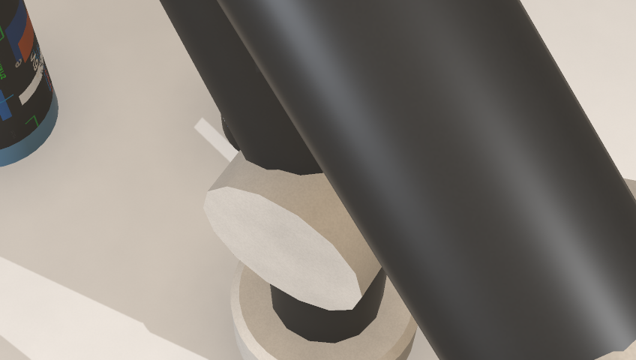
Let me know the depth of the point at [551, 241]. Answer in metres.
0.181
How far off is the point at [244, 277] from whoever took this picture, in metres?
0.456
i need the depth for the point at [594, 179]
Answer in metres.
0.186
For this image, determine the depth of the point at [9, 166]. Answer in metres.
0.525
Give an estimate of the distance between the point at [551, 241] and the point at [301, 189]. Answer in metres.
0.157
